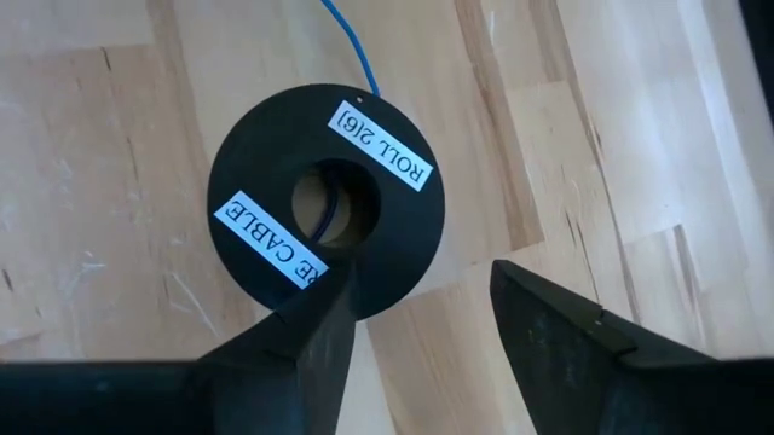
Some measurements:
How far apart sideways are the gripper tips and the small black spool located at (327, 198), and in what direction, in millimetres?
left 29 millimeters
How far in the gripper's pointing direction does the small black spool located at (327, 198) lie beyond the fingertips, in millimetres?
approx. 22 millimeters
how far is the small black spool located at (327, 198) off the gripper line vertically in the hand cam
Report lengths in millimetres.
up 16 millimeters
